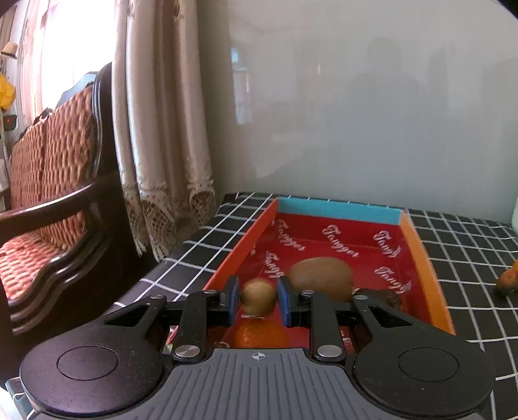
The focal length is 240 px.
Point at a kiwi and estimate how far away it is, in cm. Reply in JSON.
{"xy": [320, 279], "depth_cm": 18.4}
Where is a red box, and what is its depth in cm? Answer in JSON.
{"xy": [421, 258], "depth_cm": 17.6}
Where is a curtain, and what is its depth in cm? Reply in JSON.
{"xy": [162, 129], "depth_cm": 44.6}
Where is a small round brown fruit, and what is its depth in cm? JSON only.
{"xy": [258, 296], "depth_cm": 12.6}
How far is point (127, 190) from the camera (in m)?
0.461
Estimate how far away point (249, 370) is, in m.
0.053
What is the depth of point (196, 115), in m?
0.451
